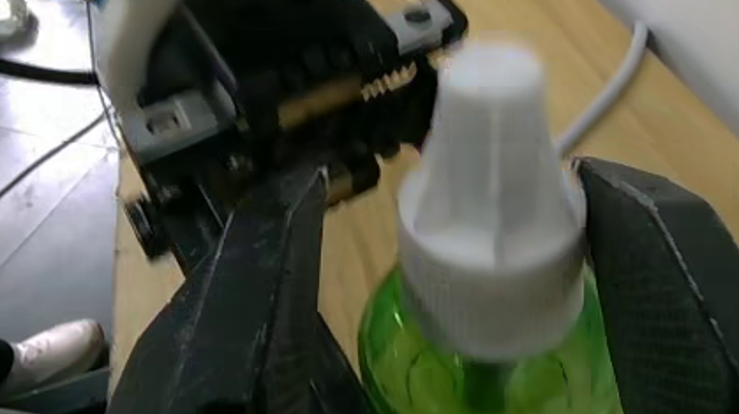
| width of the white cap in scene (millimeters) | 25 |
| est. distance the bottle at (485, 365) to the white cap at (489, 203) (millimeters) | 29 |
